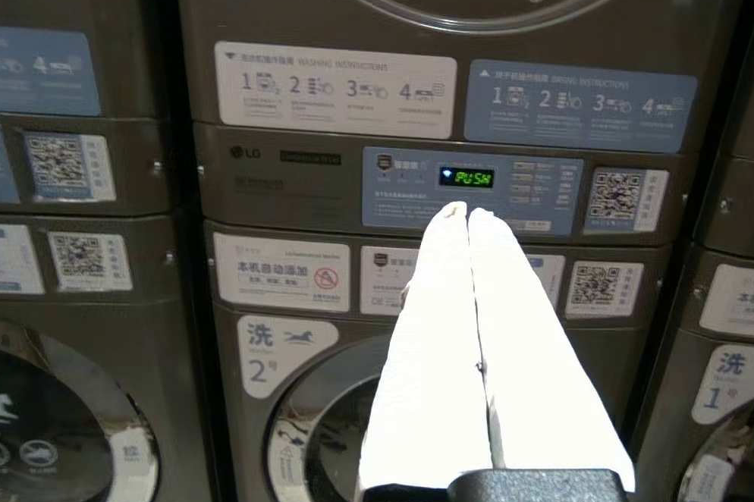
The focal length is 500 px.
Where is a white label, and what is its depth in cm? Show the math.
Position in the image: (290, 86)
Endpoints: (216, 82), (453, 99)
Size in pixels = √((453 - 216)² + (99 - 82)²) = 238 px
Real size ≈ 28.2 cm
Depth = focal length × real size / size in pixels = 500 × 28.2 / 238 = 59.2 cm
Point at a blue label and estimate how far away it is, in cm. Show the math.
Position in the image: (554, 105)
Endpoints: (466, 99), (688, 115)
Size in pixels = √((688 - 466)² + (115 - 99)²) = 223 px
Real size ≈ 28.2 cm
Depth = focal length × real size / size in pixels = 500 × 28.2 / 223 = 63.2 cm
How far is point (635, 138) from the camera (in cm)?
63.2
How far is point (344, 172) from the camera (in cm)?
63.5
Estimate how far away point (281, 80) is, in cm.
59.3
